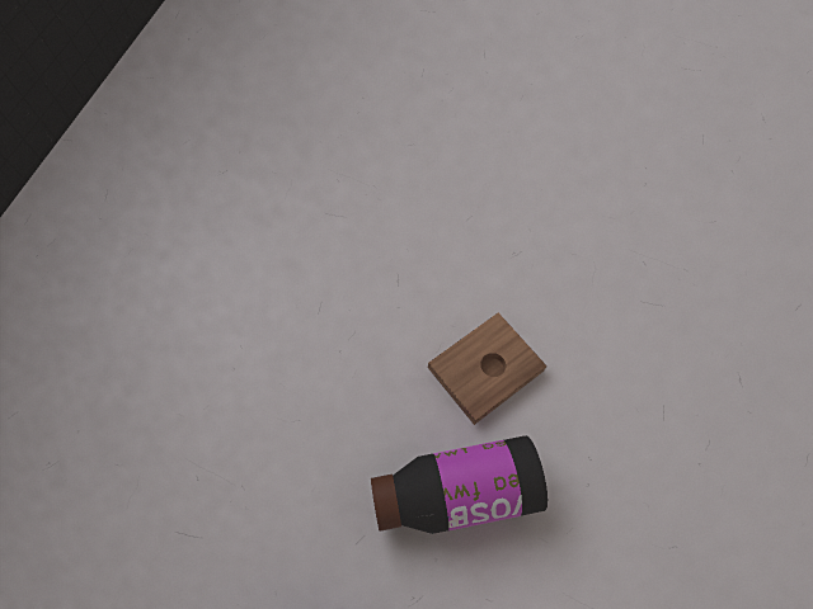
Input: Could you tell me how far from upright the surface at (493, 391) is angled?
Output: Approx. 90°
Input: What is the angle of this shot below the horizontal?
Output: Approx. 64°
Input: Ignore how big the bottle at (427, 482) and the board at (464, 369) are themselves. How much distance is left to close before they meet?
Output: Approx. 1.9 cm
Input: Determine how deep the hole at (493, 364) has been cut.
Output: Approx. 1.0 cm
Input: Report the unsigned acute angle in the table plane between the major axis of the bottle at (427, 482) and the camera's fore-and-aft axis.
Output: Approx. 80°
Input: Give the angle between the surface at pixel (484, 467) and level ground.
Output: Approx. 14°
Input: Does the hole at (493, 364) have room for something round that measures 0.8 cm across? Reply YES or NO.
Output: YES
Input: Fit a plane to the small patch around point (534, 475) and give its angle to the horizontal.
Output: Approx. 11°
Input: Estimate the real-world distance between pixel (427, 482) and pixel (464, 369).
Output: Approx. 8.8 cm
